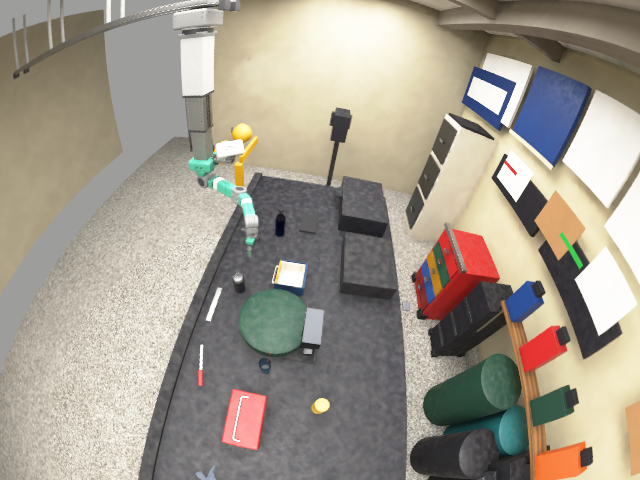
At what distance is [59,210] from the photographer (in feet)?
8.822

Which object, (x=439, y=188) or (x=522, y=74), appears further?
(x=439, y=188)

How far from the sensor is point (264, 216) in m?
2.166

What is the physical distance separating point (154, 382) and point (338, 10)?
4560 millimetres

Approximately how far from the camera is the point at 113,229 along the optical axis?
2.717m

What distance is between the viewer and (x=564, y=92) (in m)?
1.101

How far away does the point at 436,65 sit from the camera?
2660 millimetres

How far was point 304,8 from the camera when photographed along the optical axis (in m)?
2.309

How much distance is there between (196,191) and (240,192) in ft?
7.839

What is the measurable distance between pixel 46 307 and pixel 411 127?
5583mm

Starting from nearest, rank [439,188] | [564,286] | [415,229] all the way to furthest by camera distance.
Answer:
[564,286], [439,188], [415,229]

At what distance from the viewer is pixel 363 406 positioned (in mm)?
1209

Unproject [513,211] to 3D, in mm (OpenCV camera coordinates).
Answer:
(1919, -283, 2001)

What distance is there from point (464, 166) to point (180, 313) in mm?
3476

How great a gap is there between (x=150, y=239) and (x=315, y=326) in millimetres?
2666

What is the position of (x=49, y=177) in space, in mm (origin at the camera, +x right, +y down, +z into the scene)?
(-4366, -1009, 2323)

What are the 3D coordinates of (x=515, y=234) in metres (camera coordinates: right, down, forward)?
(1.882, -0.053, 1.943)

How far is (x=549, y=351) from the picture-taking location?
0.951m

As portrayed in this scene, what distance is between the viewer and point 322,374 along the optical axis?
132.3 centimetres

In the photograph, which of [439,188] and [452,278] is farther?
[439,188]

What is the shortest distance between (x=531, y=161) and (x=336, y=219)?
2.014 meters

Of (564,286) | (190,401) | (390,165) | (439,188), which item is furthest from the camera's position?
(390,165)
